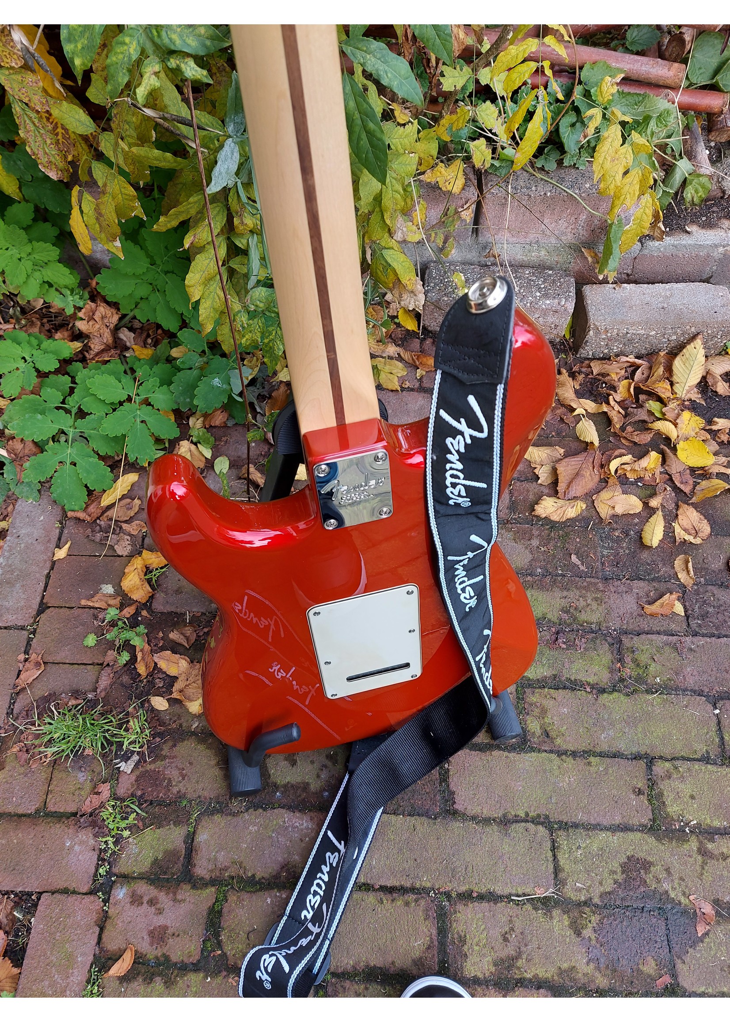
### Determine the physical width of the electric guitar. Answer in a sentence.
My estimate is 12.5 inches.

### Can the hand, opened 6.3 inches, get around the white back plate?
yes

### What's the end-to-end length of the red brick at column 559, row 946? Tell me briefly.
Around 8.7 inches, longest side.

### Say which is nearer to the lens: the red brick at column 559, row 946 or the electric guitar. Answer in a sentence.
That would be the electric guitar.

